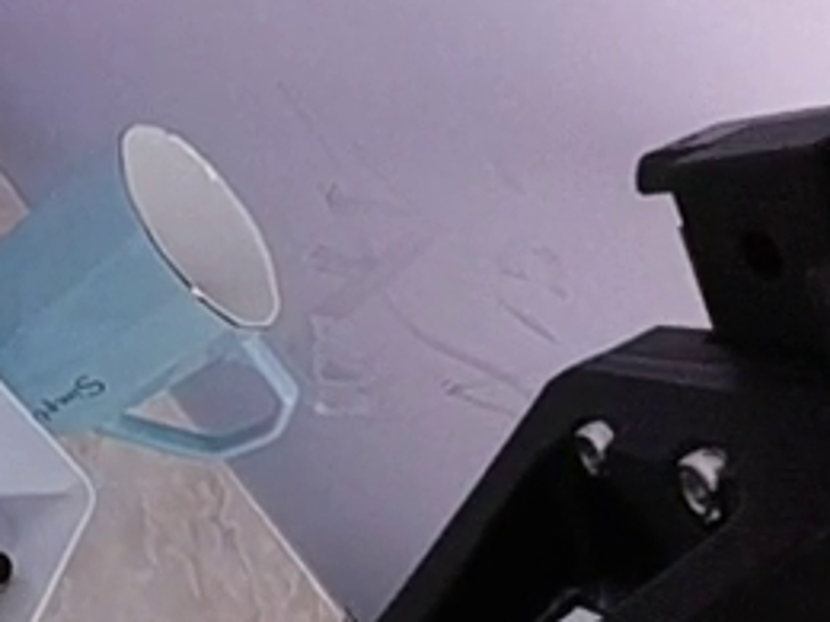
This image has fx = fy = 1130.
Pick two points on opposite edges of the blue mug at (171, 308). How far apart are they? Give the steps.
Actual size ≈ 10.5 cm
Edge pixels: (40, 420), (259, 234)
Size in pixels = √((259 − 40)² + (420 − 234)²) = 287 px
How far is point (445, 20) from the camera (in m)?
0.505
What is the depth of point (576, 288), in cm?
55.5
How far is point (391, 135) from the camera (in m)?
0.537
